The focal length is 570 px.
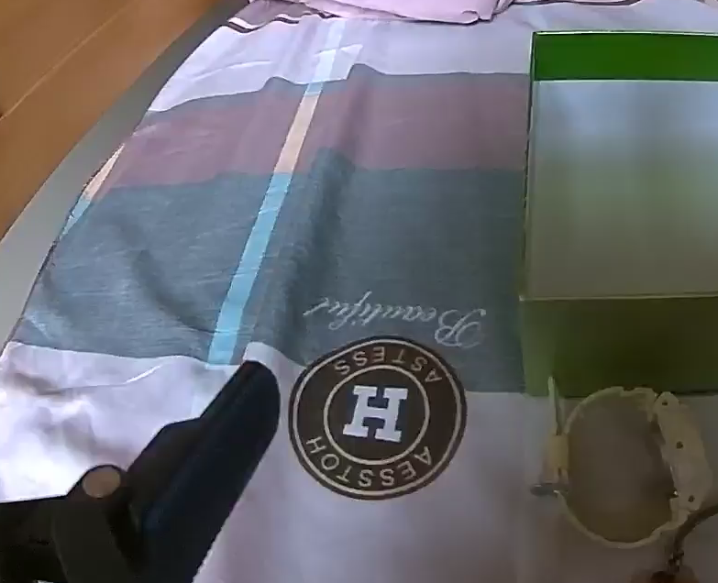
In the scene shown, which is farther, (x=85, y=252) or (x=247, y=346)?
(x=85, y=252)

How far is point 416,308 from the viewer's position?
0.942 ft

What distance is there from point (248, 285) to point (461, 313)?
12.5cm

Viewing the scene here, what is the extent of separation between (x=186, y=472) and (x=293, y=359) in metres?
0.190

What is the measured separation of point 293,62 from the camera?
1.637 ft

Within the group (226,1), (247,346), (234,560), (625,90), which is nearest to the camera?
(234,560)

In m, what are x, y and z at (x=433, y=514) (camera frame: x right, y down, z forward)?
(0.026, 0.092, 0.218)

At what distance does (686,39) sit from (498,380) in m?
0.232

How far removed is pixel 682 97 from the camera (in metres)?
0.301

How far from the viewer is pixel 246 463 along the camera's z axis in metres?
0.101

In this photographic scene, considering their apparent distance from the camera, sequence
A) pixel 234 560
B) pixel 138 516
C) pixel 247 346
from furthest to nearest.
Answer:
pixel 247 346 > pixel 234 560 > pixel 138 516

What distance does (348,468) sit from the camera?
24.1 centimetres

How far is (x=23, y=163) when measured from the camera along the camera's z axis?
1.309ft

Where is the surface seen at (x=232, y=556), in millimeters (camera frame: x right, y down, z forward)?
(-61, 116, 225)

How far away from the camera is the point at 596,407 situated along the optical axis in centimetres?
22.7

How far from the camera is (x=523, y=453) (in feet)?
0.734

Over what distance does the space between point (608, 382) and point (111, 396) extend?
25.9 centimetres

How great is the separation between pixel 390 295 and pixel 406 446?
86 mm

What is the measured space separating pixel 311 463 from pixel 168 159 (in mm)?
302

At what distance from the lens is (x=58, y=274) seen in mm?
385

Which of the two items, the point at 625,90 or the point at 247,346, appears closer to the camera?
the point at 247,346

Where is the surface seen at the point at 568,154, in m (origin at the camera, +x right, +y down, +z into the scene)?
(0.131, -0.086, 0.329)

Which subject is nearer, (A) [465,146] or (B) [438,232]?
(B) [438,232]
